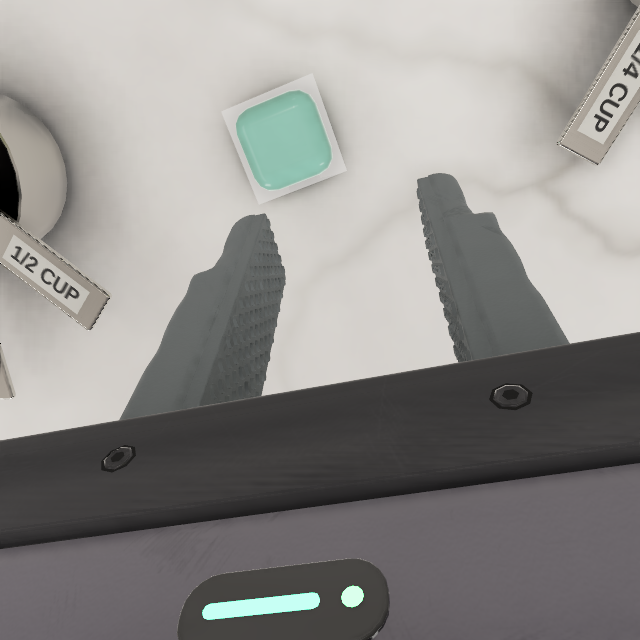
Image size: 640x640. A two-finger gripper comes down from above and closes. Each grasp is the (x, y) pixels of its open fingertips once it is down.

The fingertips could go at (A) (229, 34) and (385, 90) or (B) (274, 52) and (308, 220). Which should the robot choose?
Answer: B

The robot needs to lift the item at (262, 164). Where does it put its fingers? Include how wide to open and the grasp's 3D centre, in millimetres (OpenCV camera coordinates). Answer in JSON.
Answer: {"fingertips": [[220, 168], [354, 113]], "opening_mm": 67, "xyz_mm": [-16, -82, 266]}

